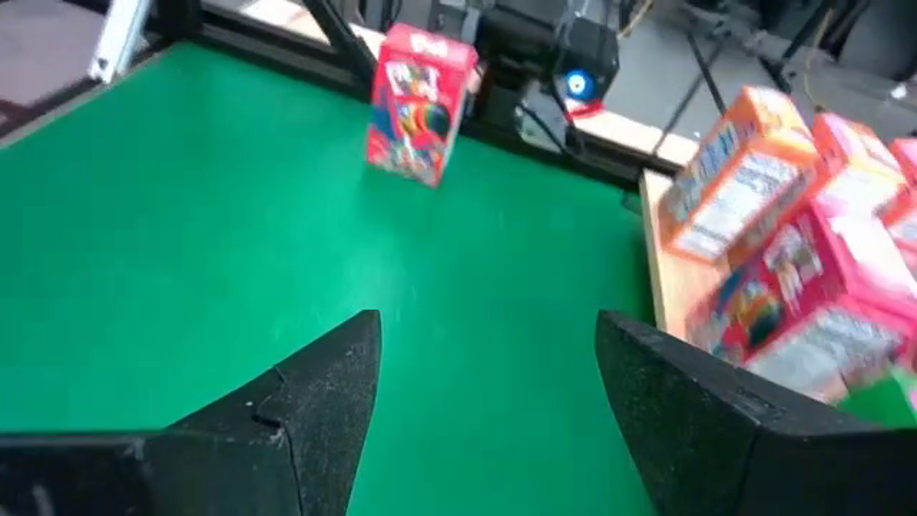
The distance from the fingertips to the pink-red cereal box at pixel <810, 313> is 203 mm.
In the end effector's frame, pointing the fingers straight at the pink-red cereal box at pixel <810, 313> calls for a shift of 164 mm right and 51 mm down.
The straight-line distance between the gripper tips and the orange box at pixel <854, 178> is 335 mm.
